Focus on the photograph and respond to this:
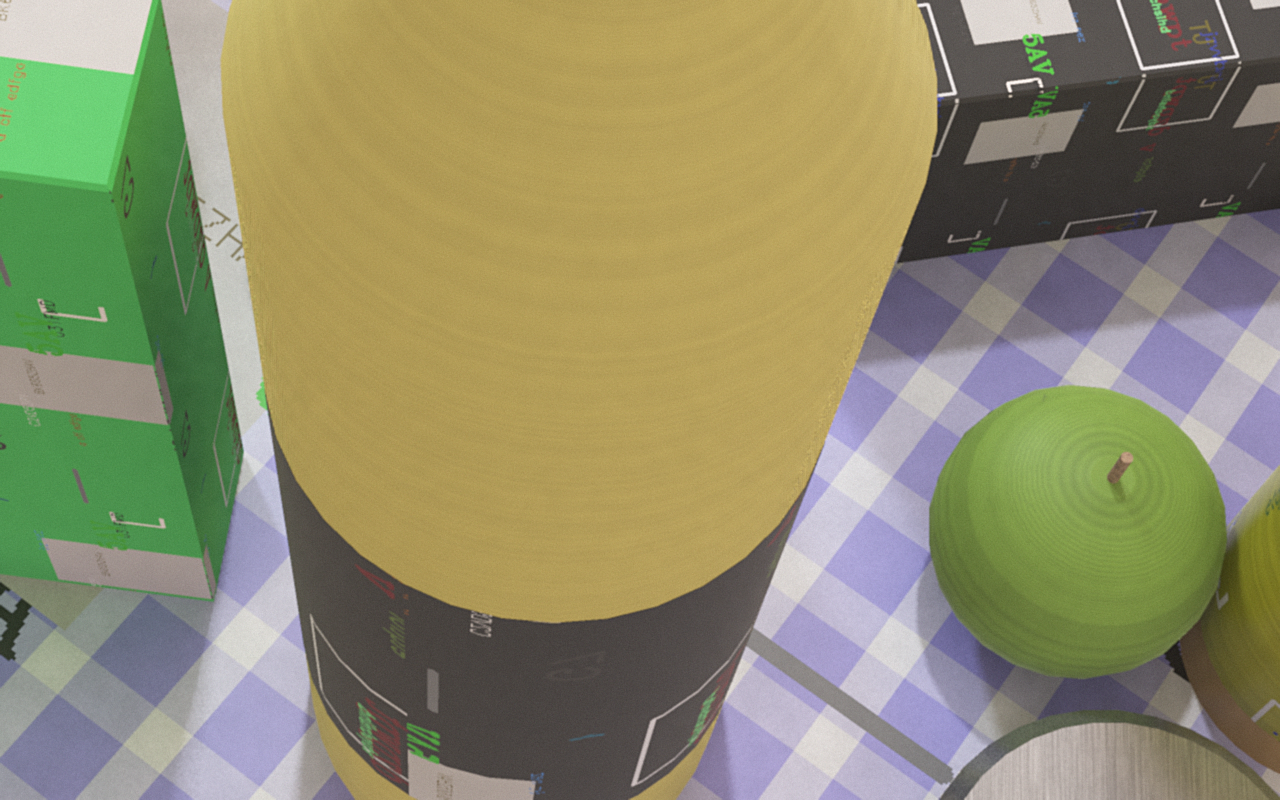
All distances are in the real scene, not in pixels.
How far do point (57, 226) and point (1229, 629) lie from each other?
0.854 feet

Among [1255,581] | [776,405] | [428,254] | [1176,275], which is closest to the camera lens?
[428,254]

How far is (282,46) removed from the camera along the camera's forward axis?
0.835ft

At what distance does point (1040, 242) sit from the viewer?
0.540 metres

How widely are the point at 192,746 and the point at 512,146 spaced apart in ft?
0.874

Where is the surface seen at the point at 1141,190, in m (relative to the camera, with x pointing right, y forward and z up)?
(0.118, 0.525, 0.049)

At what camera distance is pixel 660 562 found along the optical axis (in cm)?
31.0

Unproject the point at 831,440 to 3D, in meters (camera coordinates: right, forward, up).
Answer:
(0.044, 0.513, -0.009)

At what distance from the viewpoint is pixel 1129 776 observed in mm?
448

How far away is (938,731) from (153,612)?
0.564ft

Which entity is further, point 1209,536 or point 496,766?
point 1209,536

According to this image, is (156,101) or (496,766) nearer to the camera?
(156,101)

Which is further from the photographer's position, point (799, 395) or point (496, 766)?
point (496, 766)

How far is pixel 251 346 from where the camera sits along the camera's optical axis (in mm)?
511

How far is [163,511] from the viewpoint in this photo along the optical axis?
0.439m

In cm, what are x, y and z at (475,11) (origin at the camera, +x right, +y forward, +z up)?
(-1.7, 23.0, 4.0)

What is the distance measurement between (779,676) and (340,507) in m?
0.191

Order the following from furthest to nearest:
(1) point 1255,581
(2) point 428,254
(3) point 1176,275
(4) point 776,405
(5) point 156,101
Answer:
(3) point 1176,275 → (1) point 1255,581 → (5) point 156,101 → (4) point 776,405 → (2) point 428,254

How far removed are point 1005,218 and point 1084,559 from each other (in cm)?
10.7

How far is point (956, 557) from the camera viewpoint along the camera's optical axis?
0.463 m

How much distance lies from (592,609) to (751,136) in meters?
0.101

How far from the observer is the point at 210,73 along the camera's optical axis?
541 mm

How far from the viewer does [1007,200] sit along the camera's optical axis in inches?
20.31
